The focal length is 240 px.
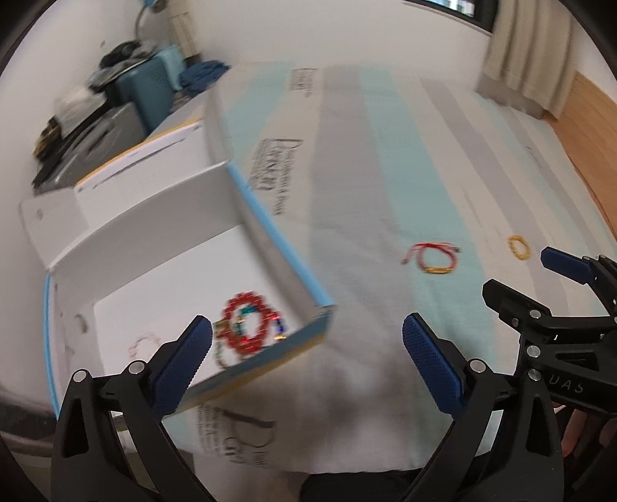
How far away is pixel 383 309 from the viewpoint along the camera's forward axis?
11.42 inches

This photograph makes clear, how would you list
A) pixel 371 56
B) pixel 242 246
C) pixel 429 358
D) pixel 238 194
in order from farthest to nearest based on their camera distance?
pixel 371 56 → pixel 242 246 → pixel 238 194 → pixel 429 358

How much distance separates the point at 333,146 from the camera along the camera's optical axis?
0.501 meters

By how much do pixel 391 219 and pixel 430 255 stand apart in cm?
8.9

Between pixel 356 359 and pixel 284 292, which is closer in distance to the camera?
pixel 356 359

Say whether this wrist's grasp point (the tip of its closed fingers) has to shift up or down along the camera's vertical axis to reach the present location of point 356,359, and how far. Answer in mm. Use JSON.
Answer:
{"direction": "down", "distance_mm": 90}

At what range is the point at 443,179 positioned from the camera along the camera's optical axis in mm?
445

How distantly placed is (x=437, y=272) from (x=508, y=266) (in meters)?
0.173

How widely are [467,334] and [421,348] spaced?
265mm

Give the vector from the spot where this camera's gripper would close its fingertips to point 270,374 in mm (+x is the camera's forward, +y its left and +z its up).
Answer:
(118, 41, -105)

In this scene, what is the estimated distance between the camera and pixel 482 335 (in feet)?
0.857

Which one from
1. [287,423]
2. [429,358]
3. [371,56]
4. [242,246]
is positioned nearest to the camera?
[429,358]

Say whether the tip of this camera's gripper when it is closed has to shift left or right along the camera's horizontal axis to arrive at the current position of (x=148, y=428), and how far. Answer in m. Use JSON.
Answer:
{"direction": "left", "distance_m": 0.040}

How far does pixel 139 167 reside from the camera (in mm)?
387

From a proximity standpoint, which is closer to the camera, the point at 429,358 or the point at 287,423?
the point at 429,358

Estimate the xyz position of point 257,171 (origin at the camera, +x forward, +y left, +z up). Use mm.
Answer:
(453, 100, 168)

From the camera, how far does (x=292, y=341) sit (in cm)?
18.7

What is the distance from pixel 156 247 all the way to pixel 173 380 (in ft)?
0.974

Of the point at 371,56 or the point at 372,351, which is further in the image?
the point at 371,56

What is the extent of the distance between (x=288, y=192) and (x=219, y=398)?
341mm

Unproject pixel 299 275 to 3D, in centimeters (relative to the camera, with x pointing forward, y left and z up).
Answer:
(19.7, 0.6, -1.8)

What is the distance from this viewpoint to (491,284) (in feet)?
0.368

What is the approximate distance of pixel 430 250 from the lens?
1.107 feet

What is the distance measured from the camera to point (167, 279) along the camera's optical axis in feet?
1.031

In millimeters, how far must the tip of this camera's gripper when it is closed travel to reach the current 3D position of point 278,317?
164

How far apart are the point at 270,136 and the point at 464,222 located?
1.559 feet

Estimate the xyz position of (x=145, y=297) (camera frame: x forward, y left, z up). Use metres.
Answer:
(0.297, 0.244, -0.065)
